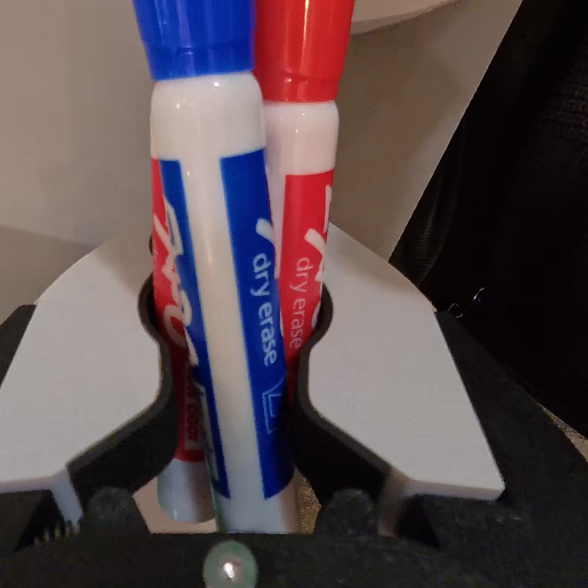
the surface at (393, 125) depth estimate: 21 cm
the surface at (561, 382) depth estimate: 30 cm
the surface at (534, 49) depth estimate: 27 cm
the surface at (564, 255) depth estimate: 27 cm
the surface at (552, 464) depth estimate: 7 cm
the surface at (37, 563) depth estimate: 5 cm
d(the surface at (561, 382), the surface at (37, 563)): 31 cm
